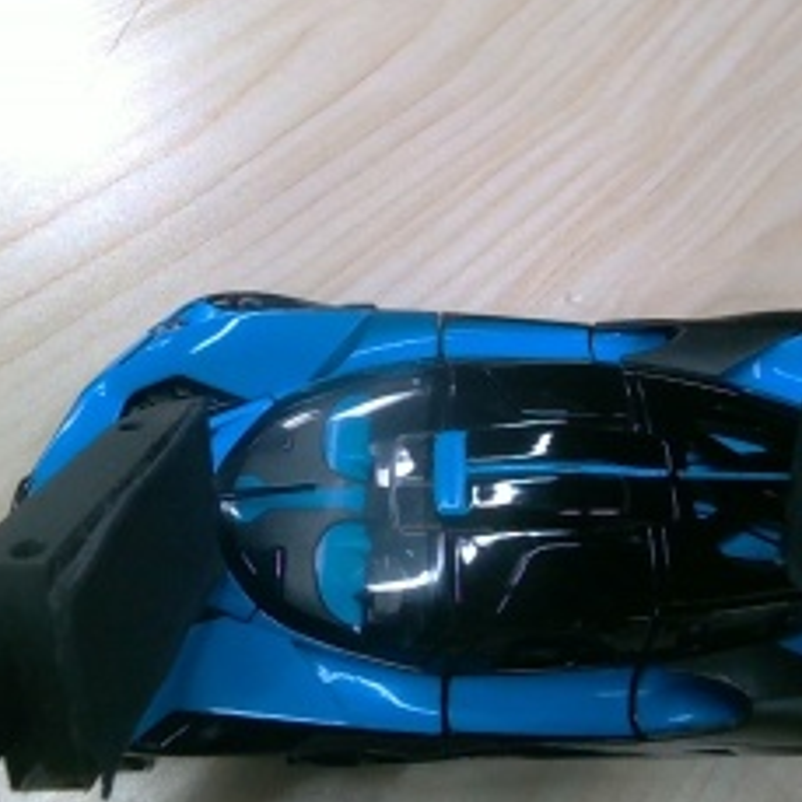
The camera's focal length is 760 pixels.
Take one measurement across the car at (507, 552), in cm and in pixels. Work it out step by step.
Actual size ≈ 6.2 cm
Opposite edges: (503, 321), (512, 752)
Size in the image = √((512 - 503)² + (752 - 321)²) = 431 px
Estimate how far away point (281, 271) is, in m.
0.152
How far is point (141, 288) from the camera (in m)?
0.148
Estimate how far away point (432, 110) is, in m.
0.177
